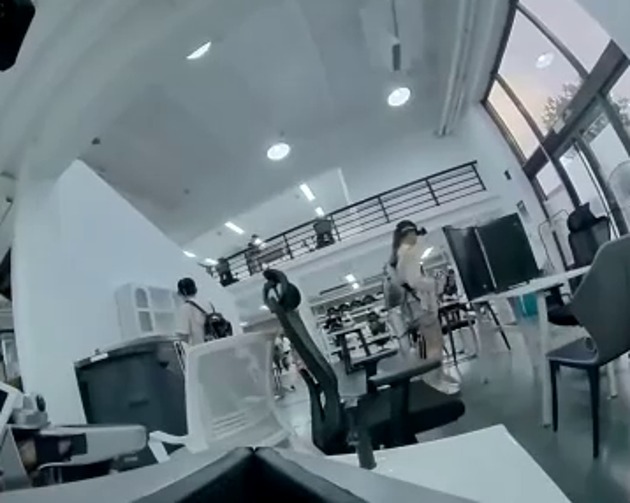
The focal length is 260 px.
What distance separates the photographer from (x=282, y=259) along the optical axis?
22.486ft

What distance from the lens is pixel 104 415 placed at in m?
0.957

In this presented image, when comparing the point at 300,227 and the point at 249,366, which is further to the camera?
the point at 300,227

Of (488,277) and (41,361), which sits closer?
(41,361)

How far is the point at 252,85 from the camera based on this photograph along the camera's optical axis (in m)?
4.921

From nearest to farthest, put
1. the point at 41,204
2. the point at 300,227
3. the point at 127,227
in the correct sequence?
the point at 41,204
the point at 127,227
the point at 300,227

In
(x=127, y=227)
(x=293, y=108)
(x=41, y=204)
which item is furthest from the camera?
(x=293, y=108)

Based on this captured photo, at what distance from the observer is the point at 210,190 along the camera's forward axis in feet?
22.404

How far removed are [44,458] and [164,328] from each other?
3.062 meters

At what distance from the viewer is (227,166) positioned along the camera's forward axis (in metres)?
6.481

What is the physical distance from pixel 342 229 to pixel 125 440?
6.624m

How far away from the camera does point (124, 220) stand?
2.956 metres

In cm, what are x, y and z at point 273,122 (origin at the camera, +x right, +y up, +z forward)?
(-82.3, 291.9, 590.4)

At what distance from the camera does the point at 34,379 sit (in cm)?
77.8

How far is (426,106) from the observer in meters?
6.169

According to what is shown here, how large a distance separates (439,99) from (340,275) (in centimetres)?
470.6

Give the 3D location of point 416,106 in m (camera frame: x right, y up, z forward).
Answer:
(2.407, 3.410, 6.166)

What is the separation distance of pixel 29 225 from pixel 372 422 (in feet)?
6.982

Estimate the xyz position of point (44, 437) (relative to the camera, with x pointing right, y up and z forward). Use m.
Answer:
(-0.208, -0.136, 0.105)

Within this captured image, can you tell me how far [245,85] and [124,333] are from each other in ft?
16.092

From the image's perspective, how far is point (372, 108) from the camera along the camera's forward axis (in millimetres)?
6228

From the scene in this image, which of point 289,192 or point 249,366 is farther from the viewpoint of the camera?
point 289,192

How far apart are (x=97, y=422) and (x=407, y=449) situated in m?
1.546
